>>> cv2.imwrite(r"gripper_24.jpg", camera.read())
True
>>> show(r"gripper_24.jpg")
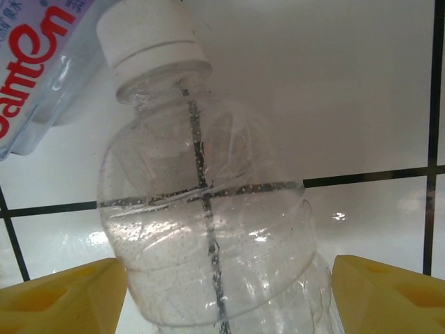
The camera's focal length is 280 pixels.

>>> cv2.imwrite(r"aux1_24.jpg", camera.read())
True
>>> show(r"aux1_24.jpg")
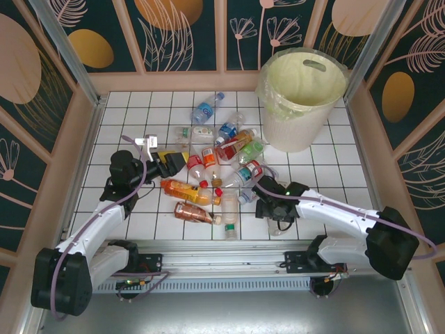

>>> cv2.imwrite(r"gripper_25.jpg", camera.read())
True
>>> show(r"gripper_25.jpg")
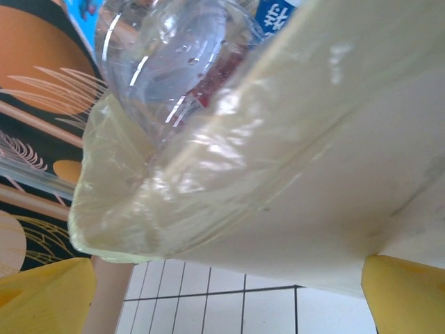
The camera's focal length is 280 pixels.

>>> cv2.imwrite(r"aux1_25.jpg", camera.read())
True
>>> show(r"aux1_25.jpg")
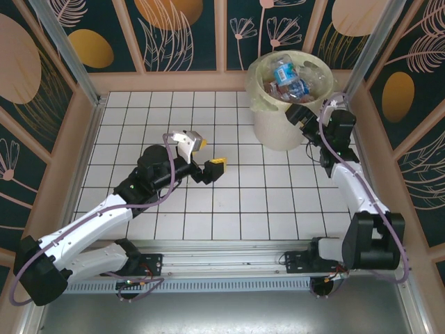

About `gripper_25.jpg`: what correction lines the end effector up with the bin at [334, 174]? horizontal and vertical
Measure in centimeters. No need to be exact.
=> Right: 3 cm and up: 4 cm
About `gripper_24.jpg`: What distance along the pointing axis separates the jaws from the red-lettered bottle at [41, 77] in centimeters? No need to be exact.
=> About 2 cm
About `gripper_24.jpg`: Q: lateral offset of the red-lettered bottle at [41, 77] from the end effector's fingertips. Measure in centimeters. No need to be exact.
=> Left: 6 cm
